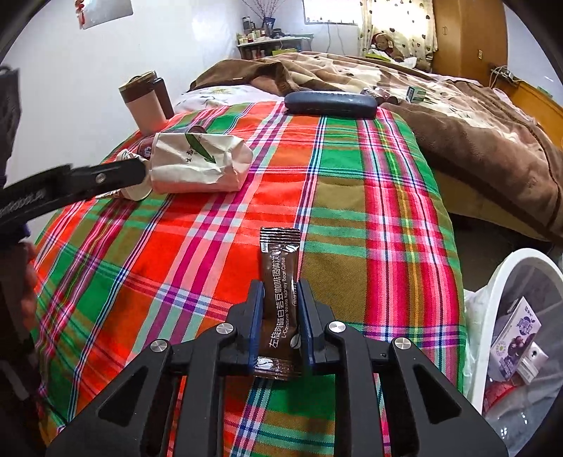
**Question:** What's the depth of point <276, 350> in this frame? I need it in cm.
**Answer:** 9.7 centimetres.

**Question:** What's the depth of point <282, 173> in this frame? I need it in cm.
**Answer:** 19.8 centimetres.

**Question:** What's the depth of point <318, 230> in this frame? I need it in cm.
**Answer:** 15.0 centimetres.

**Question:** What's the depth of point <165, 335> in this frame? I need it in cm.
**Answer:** 11.3 centimetres.

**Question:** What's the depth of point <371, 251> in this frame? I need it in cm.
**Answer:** 13.3 centimetres.

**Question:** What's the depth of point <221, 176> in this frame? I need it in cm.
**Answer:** 17.0 centimetres.

